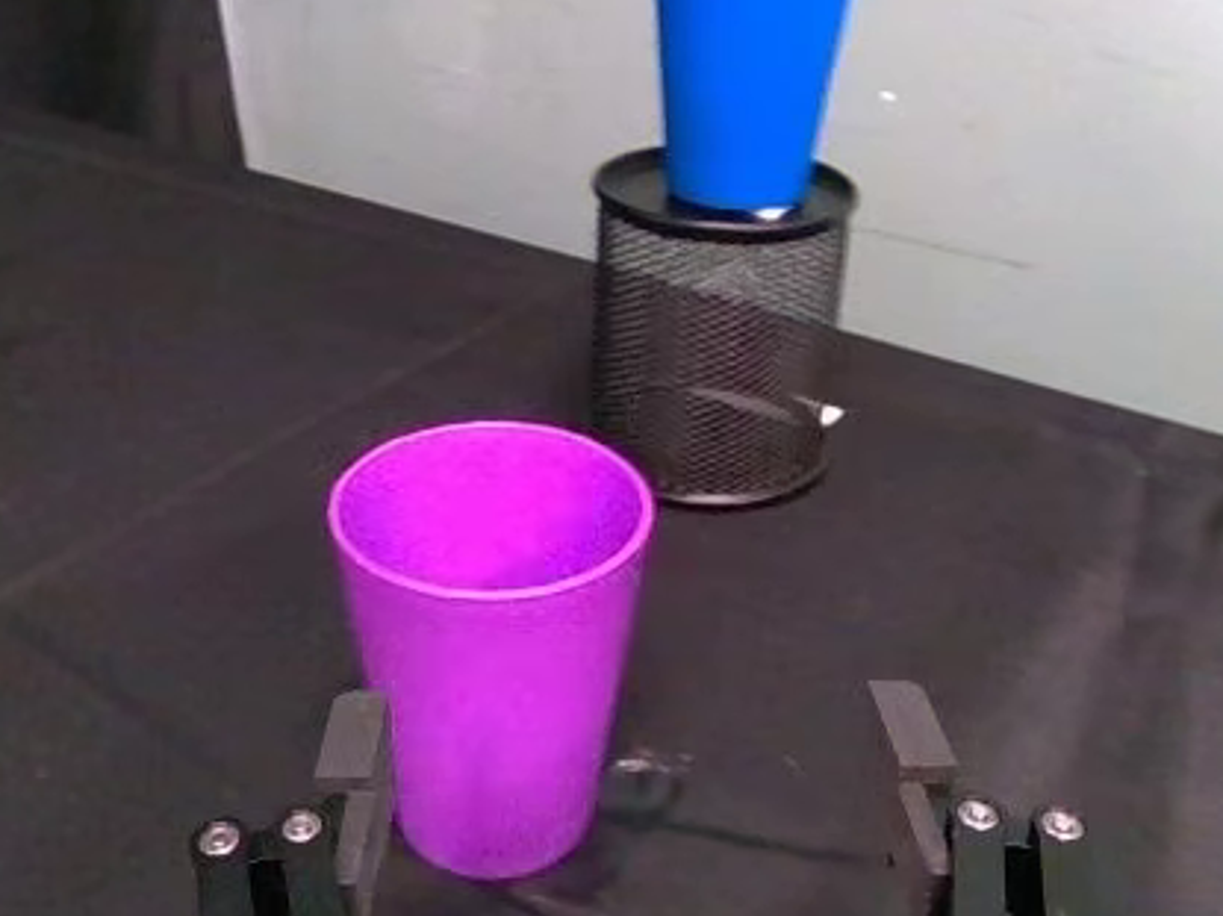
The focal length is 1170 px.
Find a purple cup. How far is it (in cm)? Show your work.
Position in the image: (490, 540)
Opposite edges: (471, 425), (568, 853)
Span in the image = sqrt((568 - 471)^2 + (853 - 425)^2) = 439 px
Physical span: about 9.5 cm
Depth = focal length * physical span / span in the image = 1170 * 9.5 / 439 = 25.3 cm
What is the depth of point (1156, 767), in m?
0.281
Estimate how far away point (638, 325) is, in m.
0.366
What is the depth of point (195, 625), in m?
0.320
